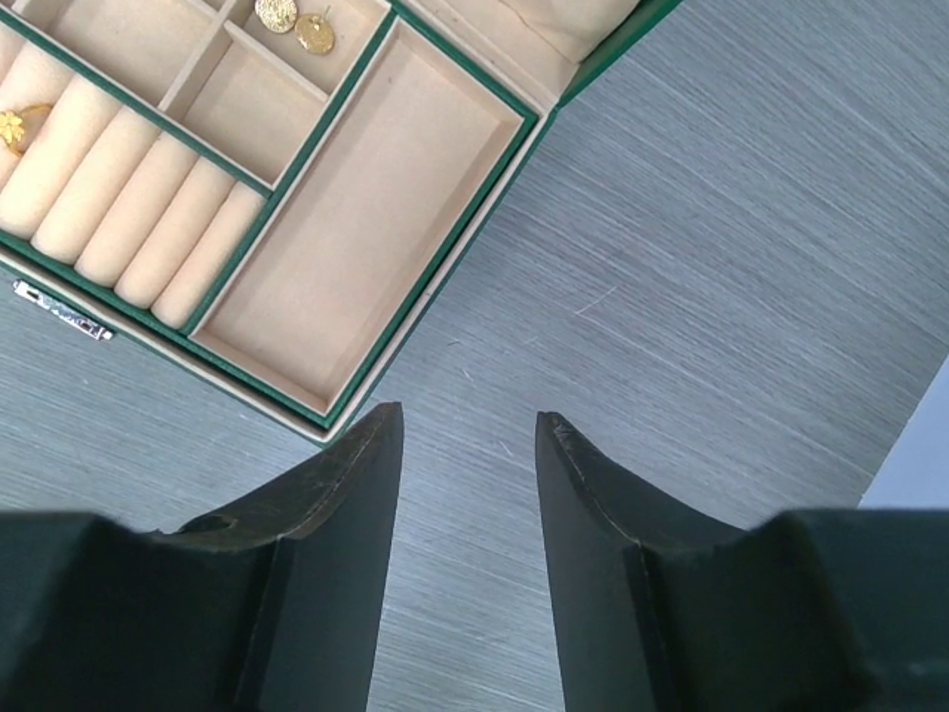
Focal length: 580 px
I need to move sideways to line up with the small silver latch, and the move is 6.4 inches to the left.
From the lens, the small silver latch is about 8.2 inches away.
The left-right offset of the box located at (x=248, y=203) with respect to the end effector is 3.3 inches to the left.
